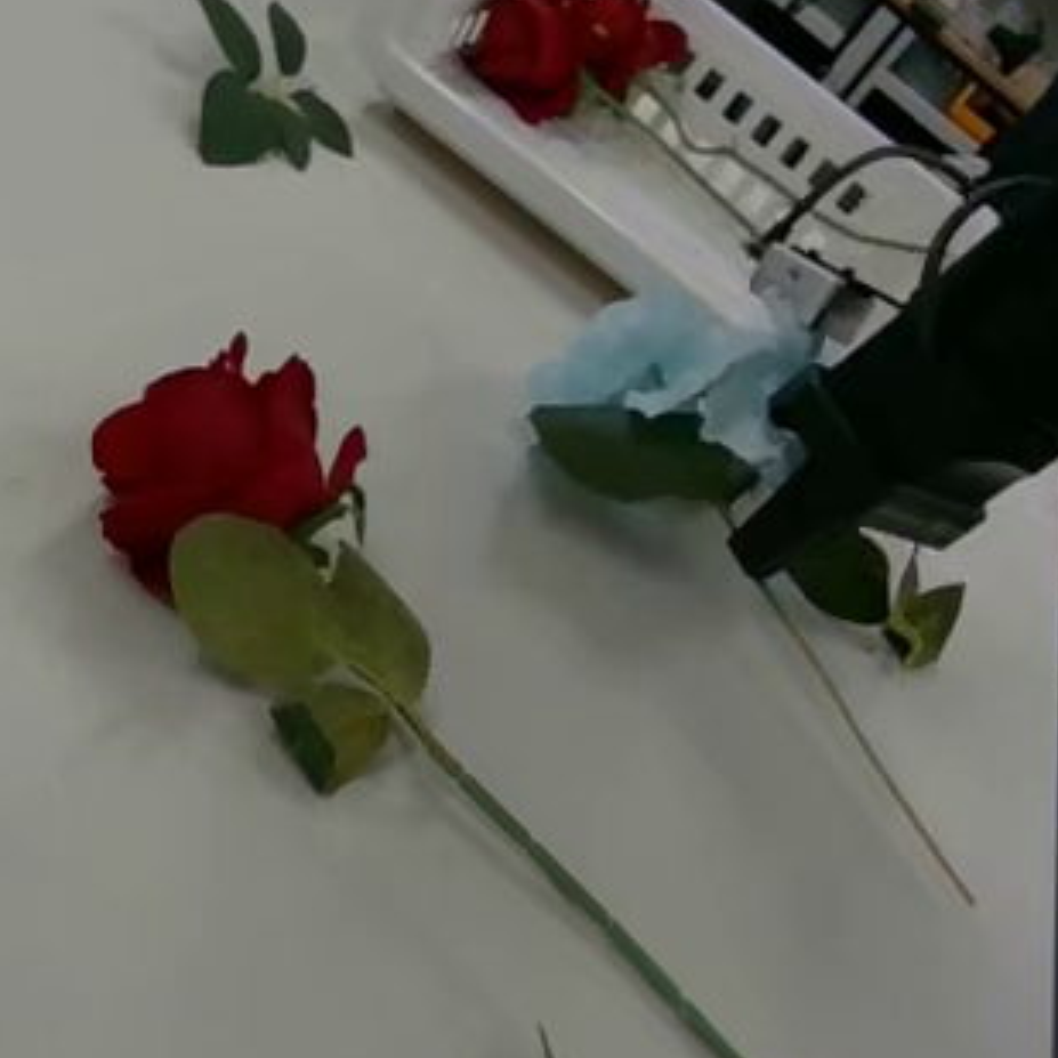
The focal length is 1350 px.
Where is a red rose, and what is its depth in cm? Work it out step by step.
Position in the image: (535, 53)
Opposite edges: (470, 56), (580, 56)
Size in the image = 580 − 470 = 110 px
Actual size ≈ 7.0 cm
Distance from the camera = focal length × actual size / size in the image = 1350 × 7.0 / 110 = 85.9 cm
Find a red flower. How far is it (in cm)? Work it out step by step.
Position in the image: (186, 450)
Opposite edges: (104, 525), (313, 403)
Size in the image = √((313 − 104)² + (525 − 403)²) = 242 px
Actual size ≈ 7.8 cm
Distance from the camera = focal length × actual size / size in the image = 1350 × 7.8 / 242 = 43.5 cm
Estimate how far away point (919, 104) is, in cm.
480.6
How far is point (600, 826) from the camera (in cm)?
45.5
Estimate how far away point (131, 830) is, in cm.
35.7
